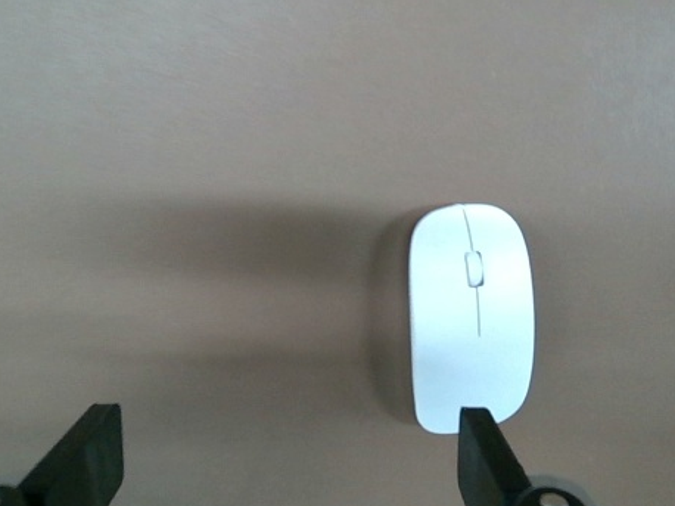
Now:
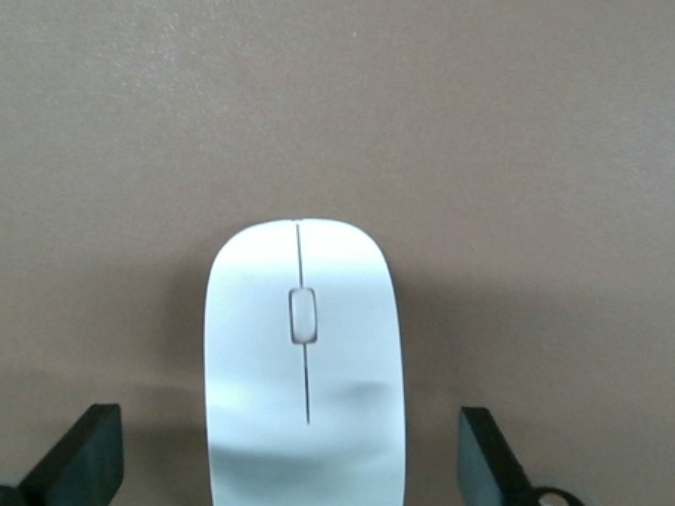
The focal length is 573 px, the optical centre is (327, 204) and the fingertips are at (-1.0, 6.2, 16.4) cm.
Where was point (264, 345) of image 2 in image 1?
[451, 289]
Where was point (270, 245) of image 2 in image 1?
[449, 224]
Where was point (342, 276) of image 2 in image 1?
[496, 243]
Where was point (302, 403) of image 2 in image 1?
[475, 323]
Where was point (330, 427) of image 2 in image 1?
[493, 338]
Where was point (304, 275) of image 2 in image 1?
[473, 243]
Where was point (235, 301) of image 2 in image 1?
[430, 261]
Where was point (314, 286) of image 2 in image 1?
[480, 250]
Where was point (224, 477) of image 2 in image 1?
[426, 370]
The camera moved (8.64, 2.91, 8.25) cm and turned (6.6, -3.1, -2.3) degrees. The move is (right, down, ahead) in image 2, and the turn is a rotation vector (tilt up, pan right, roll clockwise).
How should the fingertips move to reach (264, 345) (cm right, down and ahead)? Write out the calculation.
In image 1: (451, 289)
Lens distortion: small
Corrected for the turn = (451, 289) rotated by (-6.6, 3.1, 2.3) degrees = (482, 365)
Parallax in x = 482 - 264 = 218 px
Pixels from centre = 482 - 327 = 155 px
Depth = (focal length * move right - pixels from centre * move ahead) / parallax = (573 * 8.64 - 155 * 8.25) / 218 = (4950.72 - 1278.75) / 218 = 3671.97 / 218 = 16.8 cm
Right of the camera = (x - centre x) * depth / focal length = (264 - 327) * 16.8 / 573 = -1.8 cm
Down from the camera = (y - centre y) * depth / focal length = (345 - 204) * 16.8 / 573 = 4.1 cm
From the fingertips = (right, down, depth) - fingertips = (-1.8, 4.1, 16.8) - (-1.0, 6.2, 16.4) = (-0.8, -2.1, 0.4) cm
Is that point where the fingertips would close? no
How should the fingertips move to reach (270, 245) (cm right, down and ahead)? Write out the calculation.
In image 1: (449, 224)
Lens distortion: small
Corrected for the turn = (449, 224) rotated by (-6.6, 3.1, 2.3) degrees = (481, 297)
Parallax in x = 481 - 270 = 211 px
Pixels from centre = 481 - 327 = 154 px
Depth = (focal length * move right - pixels from centre * move ahead) / parallax = (573 * 8.64 - 154 * 8.25) / 211 = (4950.72 - 1270.5) / 211 = 3680.22 / 211 = 17.4 cm
Right of the camera = (x - centre x) * depth / focal length = (270 - 327) * 17.4 / 573 = -1.7 cm
Down from the camera = (y - centre y) * depth / focal length = (245 - 204) * 17.4 / 573 = 1.2 cm
From the fingertips = (right, down, depth) - fingertips = (-1.7, 1.2, 17.4) - (-1.0, 6.2, 16.4) = (-0.7, -5.0, 1.0) cm
Is that point where the fingertips would close? no
